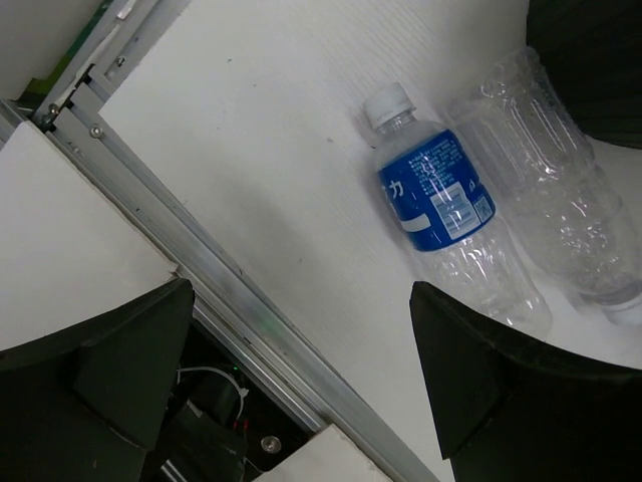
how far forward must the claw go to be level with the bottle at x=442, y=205 ~0.105 m.
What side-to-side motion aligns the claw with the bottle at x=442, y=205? 0.091 m to the right.
